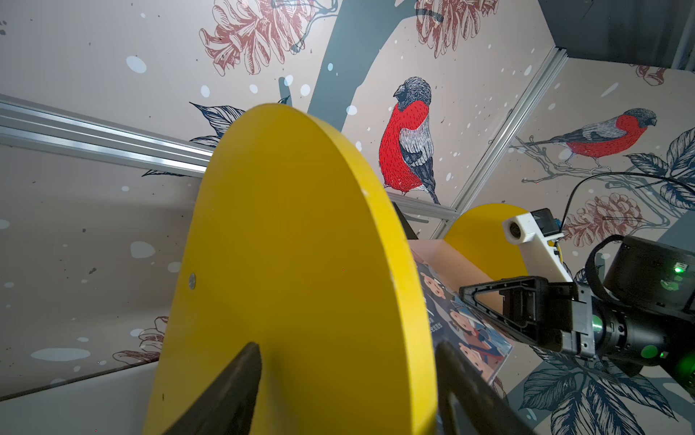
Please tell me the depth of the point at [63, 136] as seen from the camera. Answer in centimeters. 23.9 cm
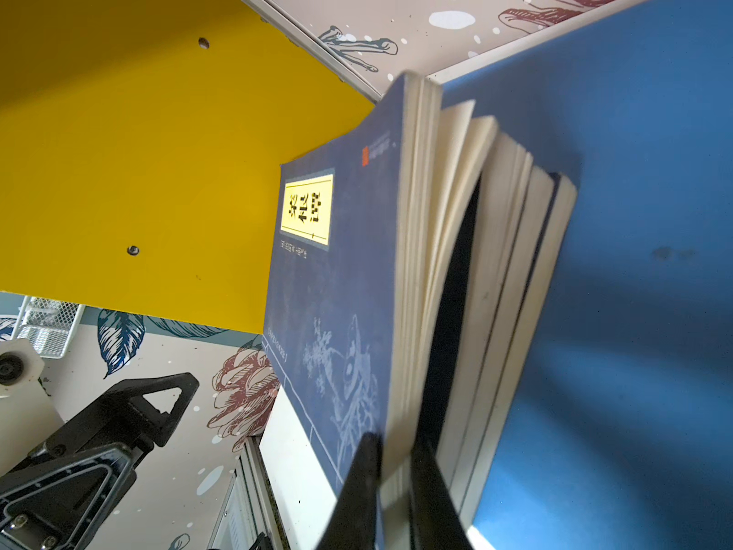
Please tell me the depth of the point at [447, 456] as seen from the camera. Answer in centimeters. 9.9 cm
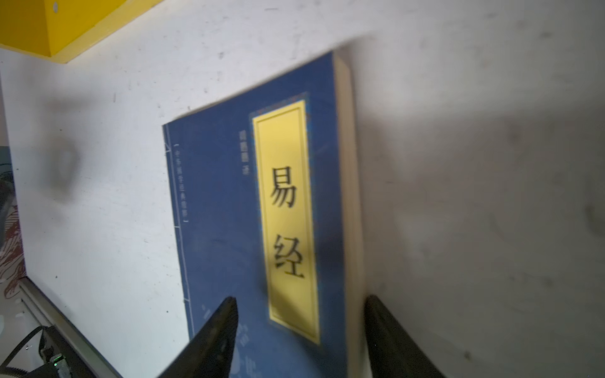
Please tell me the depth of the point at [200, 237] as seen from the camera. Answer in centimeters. 13.5 cm
